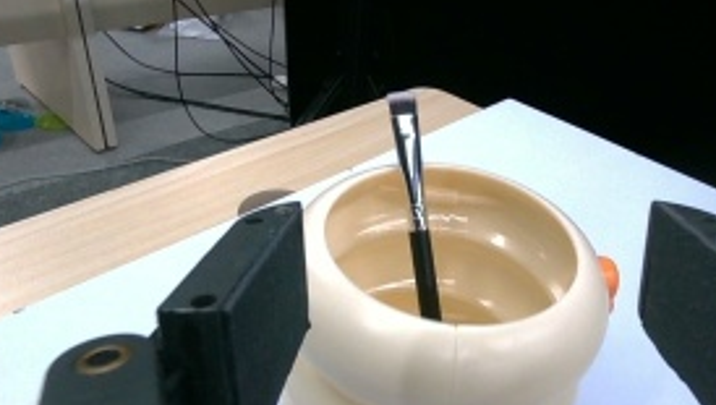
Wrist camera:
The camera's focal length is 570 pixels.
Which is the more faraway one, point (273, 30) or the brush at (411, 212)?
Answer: Point (273, 30)
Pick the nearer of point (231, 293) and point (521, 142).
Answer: Point (231, 293)
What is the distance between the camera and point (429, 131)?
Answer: 487 millimetres
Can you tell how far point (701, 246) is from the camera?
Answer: 79 millimetres
